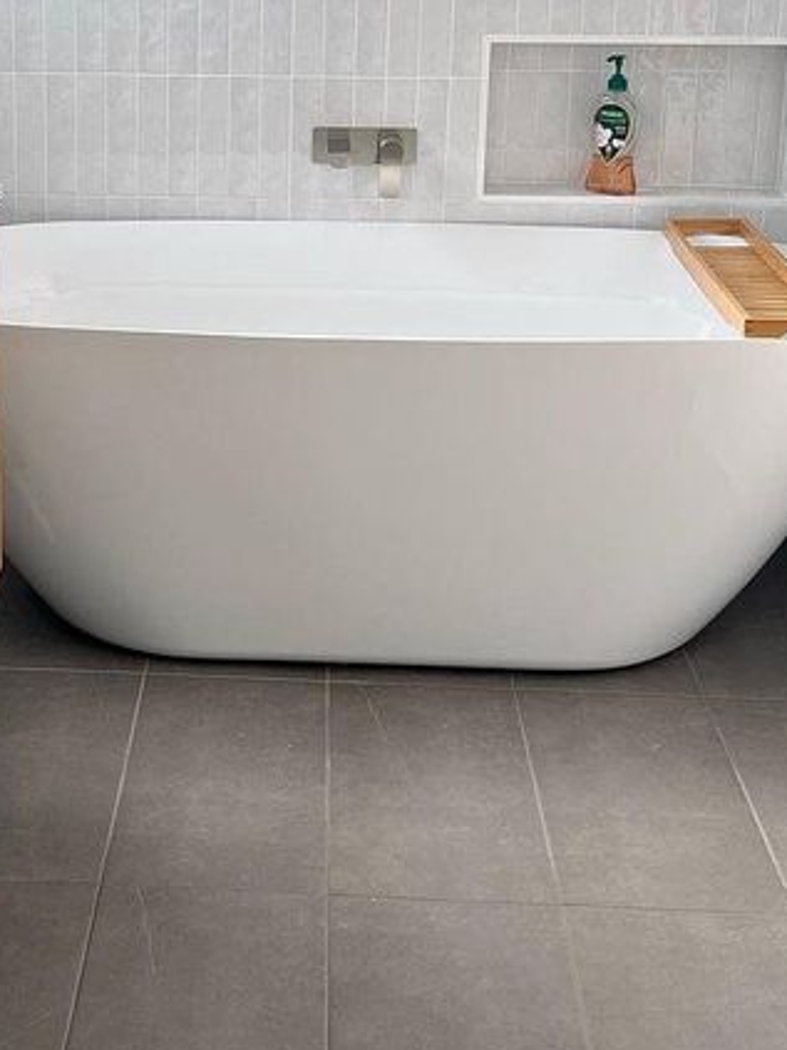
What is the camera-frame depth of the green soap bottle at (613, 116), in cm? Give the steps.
Edge pixels: (612, 54), (611, 197)
Actual span across the line of sight ~ 28.1 cm
Apparent span = sqrt((612 - 611)**2 + (197 - 54)**2) = 143 px
Focal length ~ 1830 px
Depth = focal length * actual span / apparent span = 1830 * 28.1 / 143 = 359.6 cm
